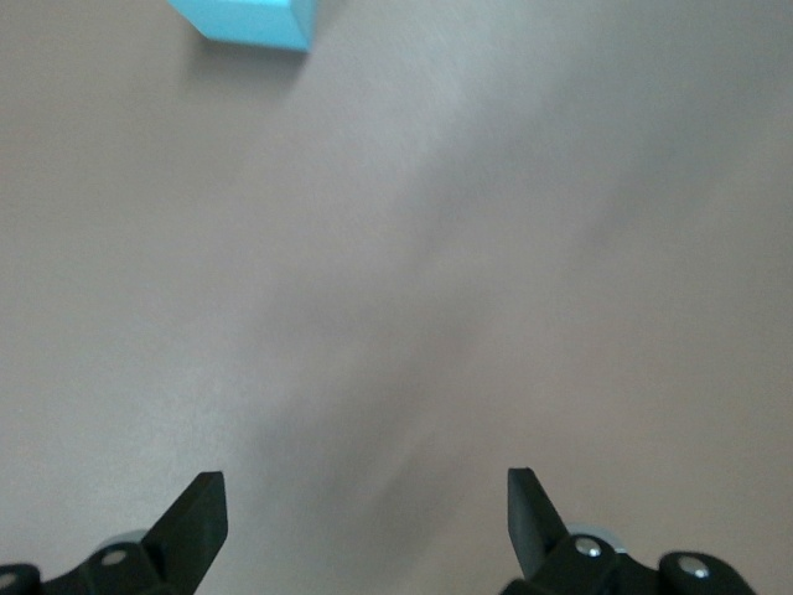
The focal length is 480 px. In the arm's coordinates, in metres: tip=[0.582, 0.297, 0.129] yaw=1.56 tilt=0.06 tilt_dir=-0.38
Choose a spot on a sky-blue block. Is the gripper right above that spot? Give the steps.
Sky-blue block: pixel (248, 21)
Going straight down, the gripper lands at: (384, 359)
Gap right in the image ≈ -0.060 m
Gap up in the image ≈ 0.180 m
Image right, in the arm's axes = (cos(yaw), sin(yaw)) = (cos(1.56), sin(1.56)) = (0.011, 1.000)
Image up, in the arm's axes = (-sin(yaw), cos(yaw)) = (-1.000, 0.011)
Move = gap right × image right + gap up × image up = -0.060 × (0.011, 1.000) + 0.180 × (-1.000, 0.011) = (-0.181, -0.058) m
Target = tip + move = (0.582, 0.297) + (-0.181, -0.058) = (0.401, 0.239) m
Distance to move = √((-0.181)² + (-0.058)²) = 0.190 m
Lined up (within 0.02 m)? 0.190 ≥ 0.02, so no
